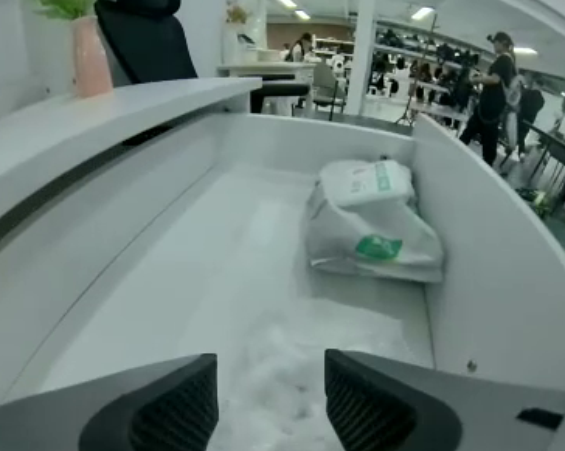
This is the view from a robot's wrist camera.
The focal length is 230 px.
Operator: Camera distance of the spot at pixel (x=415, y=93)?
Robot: 309.4 centimetres.
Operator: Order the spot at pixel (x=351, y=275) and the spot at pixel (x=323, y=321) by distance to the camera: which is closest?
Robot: The spot at pixel (x=323, y=321).
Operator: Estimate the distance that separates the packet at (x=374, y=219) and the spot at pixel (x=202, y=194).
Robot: 20.3 centimetres.
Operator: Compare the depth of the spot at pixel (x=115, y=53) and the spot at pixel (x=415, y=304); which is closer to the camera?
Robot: The spot at pixel (x=415, y=304).
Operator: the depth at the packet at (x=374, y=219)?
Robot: 17.8 centimetres.
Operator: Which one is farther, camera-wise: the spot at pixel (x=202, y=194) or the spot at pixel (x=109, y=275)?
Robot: The spot at pixel (x=202, y=194).
